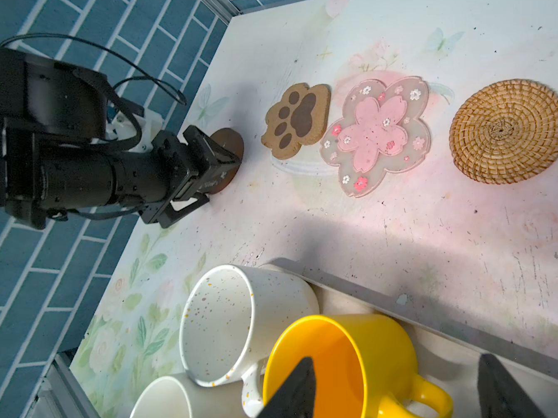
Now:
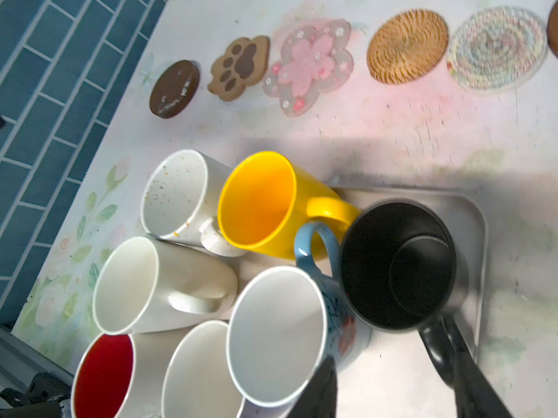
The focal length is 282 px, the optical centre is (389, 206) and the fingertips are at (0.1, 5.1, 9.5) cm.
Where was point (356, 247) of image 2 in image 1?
out of view
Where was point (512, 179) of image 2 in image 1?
out of view
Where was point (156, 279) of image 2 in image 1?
out of view
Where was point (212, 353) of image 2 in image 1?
out of view
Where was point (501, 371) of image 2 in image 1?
out of view
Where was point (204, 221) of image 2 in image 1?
[248, 368]
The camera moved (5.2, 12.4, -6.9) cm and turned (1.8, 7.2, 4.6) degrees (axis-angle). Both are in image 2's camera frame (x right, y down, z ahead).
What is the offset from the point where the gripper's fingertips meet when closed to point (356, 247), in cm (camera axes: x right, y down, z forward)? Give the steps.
Same point in image 1: out of view, so can't triangulate
Depth by eye: about 21.4 cm
Right of the camera: about -2.5 cm
Down from the camera: about 2.9 cm
From the fingertips = (right, down, depth) - fingertips = (-2.5, 2.9, 21.4) - (0.1, 5.1, 9.5) = (-2.6, -2.2, 11.9) cm
Is that point where the fingertips would close? no
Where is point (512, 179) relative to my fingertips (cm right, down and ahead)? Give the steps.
Same point in image 1: out of view, so can't triangulate
Depth by eye: about 27.2 cm
Right of the camera: about 11.9 cm
Down from the camera: about -2.4 cm
From the fingertips = (right, down, depth) - fingertips = (11.9, -2.4, 27.2) - (0.1, 5.1, 9.5) = (11.8, -7.5, 17.7) cm
Is that point where the fingertips would close? no
